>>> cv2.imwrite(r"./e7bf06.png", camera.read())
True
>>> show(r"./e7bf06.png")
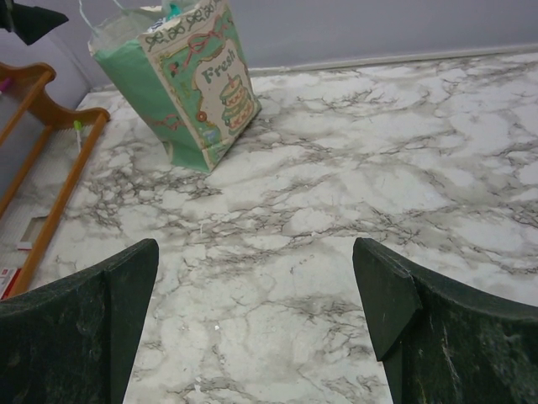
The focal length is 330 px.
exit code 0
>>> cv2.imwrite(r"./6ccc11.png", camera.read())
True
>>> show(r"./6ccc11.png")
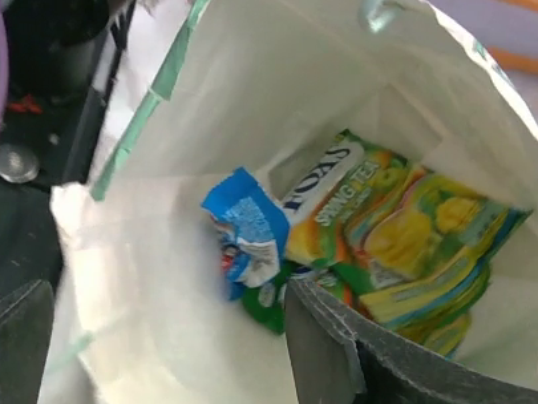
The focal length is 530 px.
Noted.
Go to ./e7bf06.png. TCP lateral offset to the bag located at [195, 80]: 11 cm to the left
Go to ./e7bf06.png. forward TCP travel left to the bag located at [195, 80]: 40 cm
